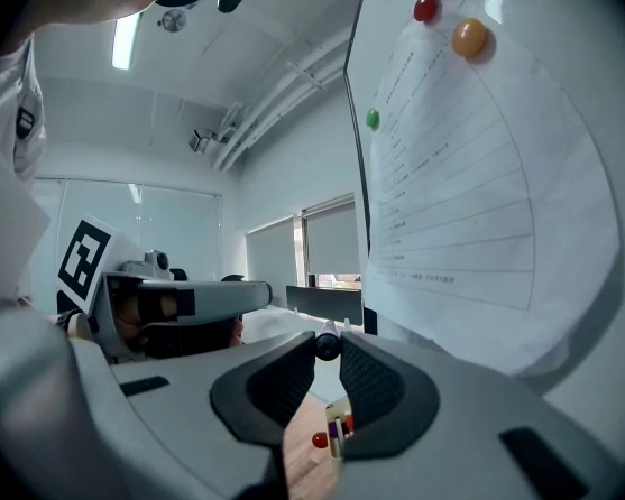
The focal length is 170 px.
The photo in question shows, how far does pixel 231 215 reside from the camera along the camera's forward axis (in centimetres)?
255.6

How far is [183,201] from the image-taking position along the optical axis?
2.075 m

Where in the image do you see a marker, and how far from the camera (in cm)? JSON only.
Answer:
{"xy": [328, 345], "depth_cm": 9.7}

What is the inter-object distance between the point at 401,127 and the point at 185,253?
2.676m

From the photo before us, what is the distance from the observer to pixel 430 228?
0.111 metres

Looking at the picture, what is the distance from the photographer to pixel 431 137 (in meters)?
0.103

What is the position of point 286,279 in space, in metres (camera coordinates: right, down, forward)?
(-0.299, 0.342, 1.933)

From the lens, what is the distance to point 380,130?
191 millimetres

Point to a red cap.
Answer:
[320, 441]

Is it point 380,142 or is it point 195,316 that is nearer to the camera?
point 195,316

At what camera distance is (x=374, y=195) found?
21.3 centimetres

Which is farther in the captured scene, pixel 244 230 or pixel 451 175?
pixel 244 230

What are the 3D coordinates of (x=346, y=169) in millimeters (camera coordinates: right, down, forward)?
(267, -655, 1283)

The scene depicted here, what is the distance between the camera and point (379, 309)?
149 millimetres

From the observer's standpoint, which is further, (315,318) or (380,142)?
(315,318)

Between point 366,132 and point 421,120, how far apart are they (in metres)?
0.163

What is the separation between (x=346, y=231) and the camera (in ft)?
4.587

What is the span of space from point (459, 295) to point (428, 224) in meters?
0.059

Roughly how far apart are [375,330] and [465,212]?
25.2 centimetres
